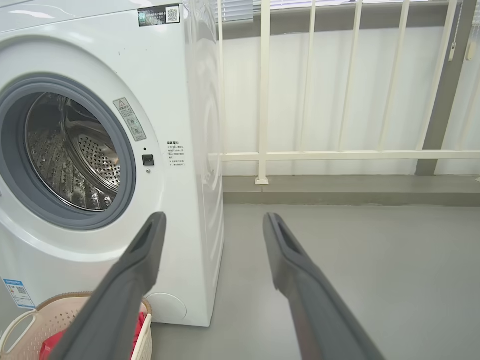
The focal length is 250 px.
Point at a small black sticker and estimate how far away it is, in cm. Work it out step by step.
Position in the image: (159, 15)
Edges: (138, 17), (179, 13)
Size in pixels = sqrt((179 - 138)^2 + (17 - 13)^2) = 41 px
Actual size: about 6.5 cm
Distance from the camera = focal length * actual size / size in pixels = 250 * 6.5 / 41 = 39.6 cm
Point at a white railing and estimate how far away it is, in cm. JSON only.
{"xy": [245, 156], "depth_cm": 138.9}
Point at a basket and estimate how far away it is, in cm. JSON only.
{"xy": [54, 314], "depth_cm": 61.5}
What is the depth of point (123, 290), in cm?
7.1
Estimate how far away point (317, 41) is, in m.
1.189
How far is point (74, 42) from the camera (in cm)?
41.1
